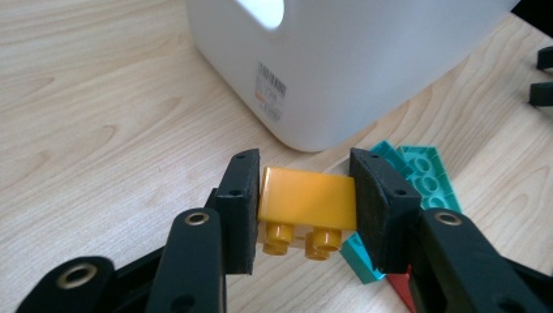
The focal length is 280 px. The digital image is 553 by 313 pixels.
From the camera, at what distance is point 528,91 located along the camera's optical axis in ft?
1.003

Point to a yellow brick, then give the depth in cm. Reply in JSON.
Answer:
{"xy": [307, 198], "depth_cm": 9.4}

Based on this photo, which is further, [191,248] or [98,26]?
[98,26]

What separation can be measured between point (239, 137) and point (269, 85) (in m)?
0.056

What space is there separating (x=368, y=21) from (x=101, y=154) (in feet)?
0.581

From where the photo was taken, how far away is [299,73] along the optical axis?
0.144 meters

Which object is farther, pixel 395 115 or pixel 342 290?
pixel 395 115

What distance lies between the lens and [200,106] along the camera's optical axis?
21.9 cm

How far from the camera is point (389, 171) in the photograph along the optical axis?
8.6 cm

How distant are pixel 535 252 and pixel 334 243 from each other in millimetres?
210

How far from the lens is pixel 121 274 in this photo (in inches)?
2.41

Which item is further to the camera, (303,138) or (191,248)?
(303,138)

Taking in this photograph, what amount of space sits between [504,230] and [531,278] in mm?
194

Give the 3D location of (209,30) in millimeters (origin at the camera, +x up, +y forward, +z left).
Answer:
(88, 196, 47)

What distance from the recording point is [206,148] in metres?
0.202

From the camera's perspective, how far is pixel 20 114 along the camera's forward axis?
0.623ft

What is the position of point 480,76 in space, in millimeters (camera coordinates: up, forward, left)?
(88, 305, -221)

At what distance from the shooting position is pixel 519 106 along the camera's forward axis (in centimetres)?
29.0
